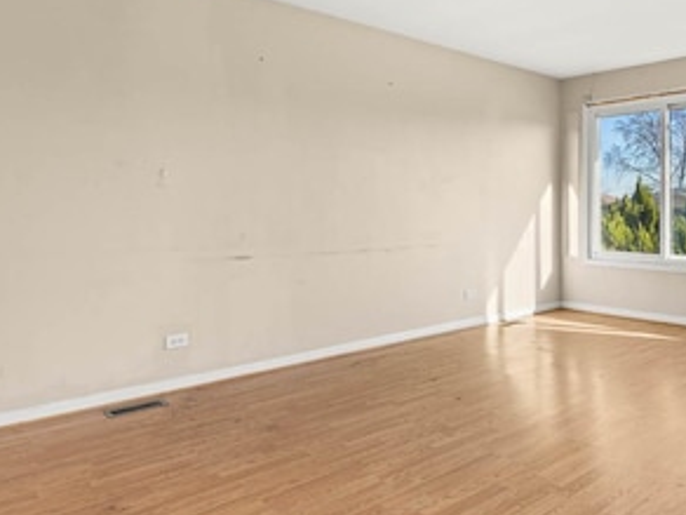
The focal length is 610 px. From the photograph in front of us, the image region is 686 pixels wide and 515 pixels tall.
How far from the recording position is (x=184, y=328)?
4.27 m

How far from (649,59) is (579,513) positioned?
4919 mm

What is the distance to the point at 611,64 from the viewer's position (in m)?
5.85

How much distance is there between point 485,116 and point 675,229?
2.29 meters

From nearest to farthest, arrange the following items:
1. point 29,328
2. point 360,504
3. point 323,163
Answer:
point 360,504 < point 29,328 < point 323,163

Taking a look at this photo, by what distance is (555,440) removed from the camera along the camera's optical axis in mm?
3030

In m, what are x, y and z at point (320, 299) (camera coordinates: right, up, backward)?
(-0.13, -0.31, -4.90)

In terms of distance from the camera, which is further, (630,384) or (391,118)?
(391,118)

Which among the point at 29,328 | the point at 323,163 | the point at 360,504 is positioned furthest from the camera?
the point at 323,163

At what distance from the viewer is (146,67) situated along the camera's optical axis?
13.1 ft

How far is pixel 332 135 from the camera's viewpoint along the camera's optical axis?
16.0 ft

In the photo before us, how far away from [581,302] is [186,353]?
4.34 m

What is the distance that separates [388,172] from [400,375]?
1789mm

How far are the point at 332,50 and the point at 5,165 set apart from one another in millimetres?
2410

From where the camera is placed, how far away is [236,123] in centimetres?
440

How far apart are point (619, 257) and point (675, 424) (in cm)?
341

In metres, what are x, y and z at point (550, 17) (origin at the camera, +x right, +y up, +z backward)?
(1.68, 1.93, -4.51)

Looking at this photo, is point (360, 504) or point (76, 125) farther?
point (76, 125)

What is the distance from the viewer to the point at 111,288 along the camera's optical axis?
13.1 ft

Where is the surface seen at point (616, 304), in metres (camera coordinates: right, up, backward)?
(2.98, -0.50, -6.19)

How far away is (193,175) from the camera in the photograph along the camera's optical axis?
4252 mm

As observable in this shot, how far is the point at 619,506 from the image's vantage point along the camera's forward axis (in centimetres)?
234

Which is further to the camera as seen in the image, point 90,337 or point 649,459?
point 90,337
